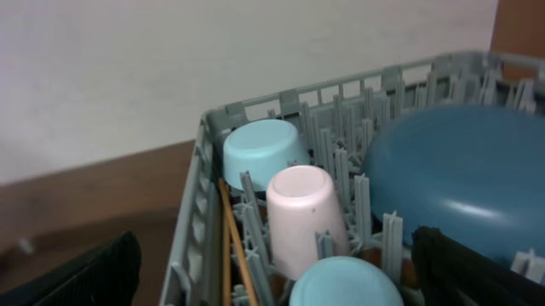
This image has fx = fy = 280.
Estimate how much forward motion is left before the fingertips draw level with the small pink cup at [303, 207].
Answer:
10.2 centimeters.
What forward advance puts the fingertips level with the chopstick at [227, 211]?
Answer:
20.6 centimeters.
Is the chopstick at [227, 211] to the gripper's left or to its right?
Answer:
Left.
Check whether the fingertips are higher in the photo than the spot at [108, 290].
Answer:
Yes.
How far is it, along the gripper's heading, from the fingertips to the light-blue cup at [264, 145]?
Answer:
23.0 centimeters.
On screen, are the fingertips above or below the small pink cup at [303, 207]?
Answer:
Below.
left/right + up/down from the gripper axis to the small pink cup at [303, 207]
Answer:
2.5 centimeters to the right / 5.5 centimeters down.
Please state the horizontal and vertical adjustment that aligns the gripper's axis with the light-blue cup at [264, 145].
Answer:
0.8 centimeters to the left / 5.9 centimeters down.
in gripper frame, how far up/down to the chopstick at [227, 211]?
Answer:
13.6 centimeters down.
